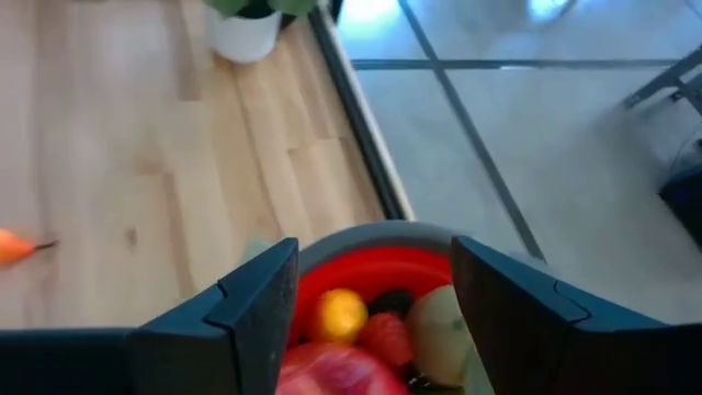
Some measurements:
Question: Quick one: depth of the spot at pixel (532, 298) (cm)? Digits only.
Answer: 6.8

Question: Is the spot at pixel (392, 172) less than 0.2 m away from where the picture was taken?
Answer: no

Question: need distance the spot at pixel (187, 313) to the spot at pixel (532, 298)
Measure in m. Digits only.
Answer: 0.064

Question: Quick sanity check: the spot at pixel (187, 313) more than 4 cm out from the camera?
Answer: yes

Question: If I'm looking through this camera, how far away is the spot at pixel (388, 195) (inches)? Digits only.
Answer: 17.7

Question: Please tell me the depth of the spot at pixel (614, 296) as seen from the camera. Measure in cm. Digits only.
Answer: 161.6

